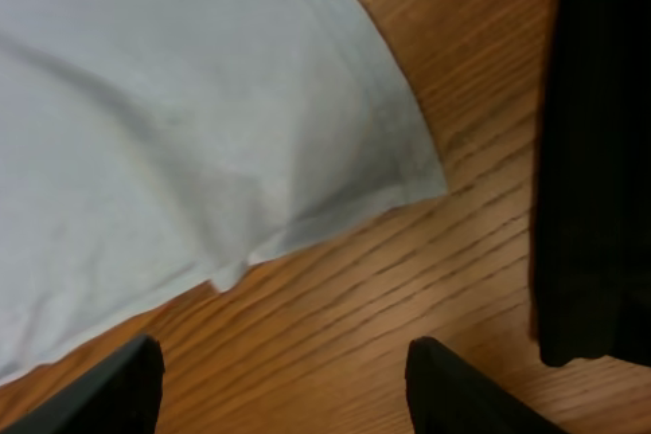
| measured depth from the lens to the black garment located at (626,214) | 16 cm |
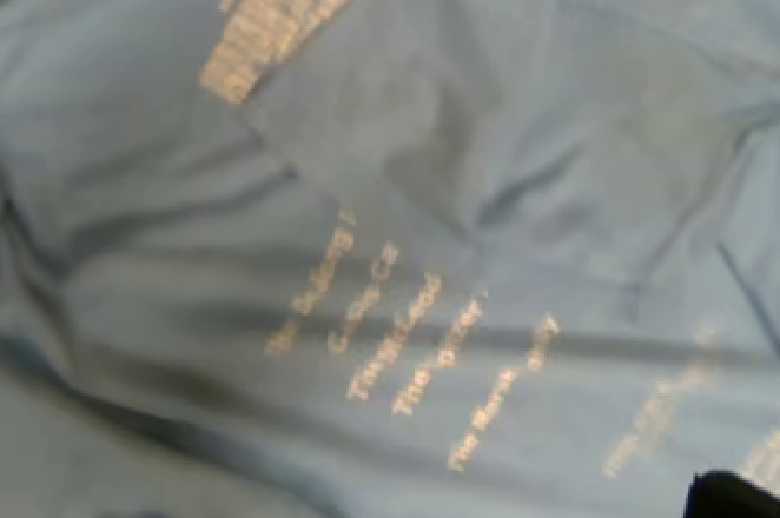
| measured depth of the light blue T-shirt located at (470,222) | 31 cm |
